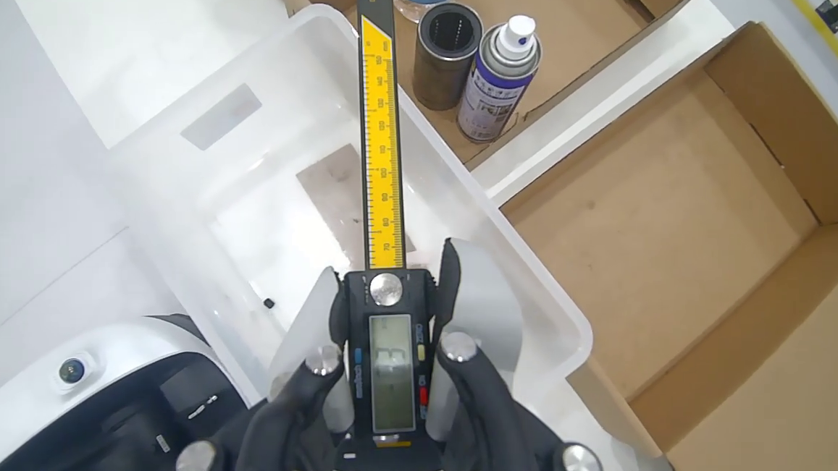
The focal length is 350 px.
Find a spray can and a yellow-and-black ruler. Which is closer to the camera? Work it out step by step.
Spray can: at (507, 59), depth ≈ 22.2 cm
Yellow-and-black ruler: at (384, 239), depth ≈ 12.7 cm
Depths: 12.7 < 22.2
Answer: yellow-and-black ruler
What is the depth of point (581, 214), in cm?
31.6
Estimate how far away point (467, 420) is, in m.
0.08
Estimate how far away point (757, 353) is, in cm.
25.3
